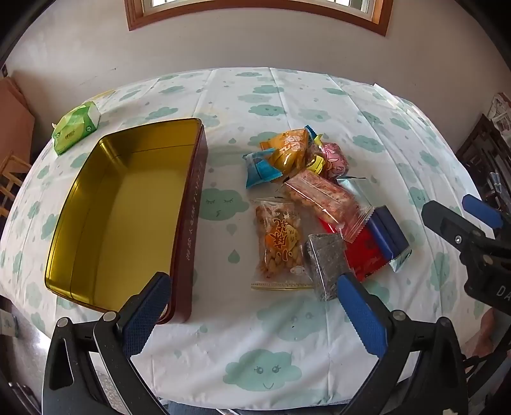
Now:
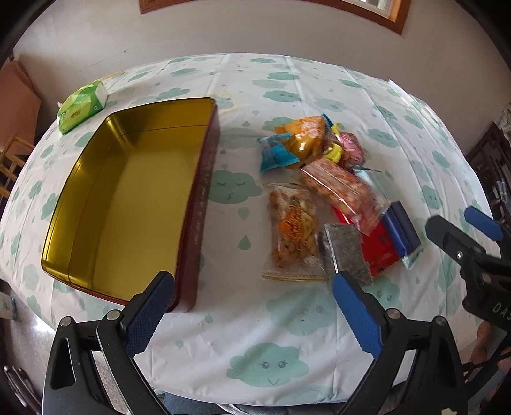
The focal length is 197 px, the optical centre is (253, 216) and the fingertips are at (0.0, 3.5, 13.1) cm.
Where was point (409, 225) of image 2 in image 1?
[396, 228]
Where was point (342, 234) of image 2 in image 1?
[326, 243]
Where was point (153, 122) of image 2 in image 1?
[144, 143]
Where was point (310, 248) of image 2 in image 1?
[295, 259]
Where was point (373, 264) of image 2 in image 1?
[359, 269]
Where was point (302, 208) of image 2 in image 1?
[286, 221]
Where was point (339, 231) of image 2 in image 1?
[323, 241]
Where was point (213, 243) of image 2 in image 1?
[204, 259]
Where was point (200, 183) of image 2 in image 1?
[189, 202]
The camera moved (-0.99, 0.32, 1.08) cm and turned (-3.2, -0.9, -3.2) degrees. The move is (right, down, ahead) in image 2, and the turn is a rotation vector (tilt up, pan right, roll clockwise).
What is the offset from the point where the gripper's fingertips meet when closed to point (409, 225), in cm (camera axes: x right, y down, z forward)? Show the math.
Same point in image 1: (396, 228)
Lens distortion: too large to triangulate
Estimated depth ≈ 16.4 cm
Right of the camera ≈ 17.0 cm
Down from the camera ≈ 1.0 cm
Offset = (right, down, depth) - fingertips = (17.0, 1.0, 16.4) - (0.0, 3.5, 13.1) = (17.0, -2.5, 3.3) cm
Would closing now pinch that exact spot? no
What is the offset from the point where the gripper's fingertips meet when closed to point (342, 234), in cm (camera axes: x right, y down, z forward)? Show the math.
Same point in image 1: (326, 243)
Lens distortion: too large to triangulate
Estimated depth ≈ 15.9 cm
Right of the camera ≈ 7.7 cm
Down from the camera ≈ 1.5 cm
Offset = (right, down, depth) - fingertips = (7.7, 1.5, 15.9) - (0.0, 3.5, 13.1) = (7.7, -2.0, 2.8) cm
Would closing now pinch that exact spot? no
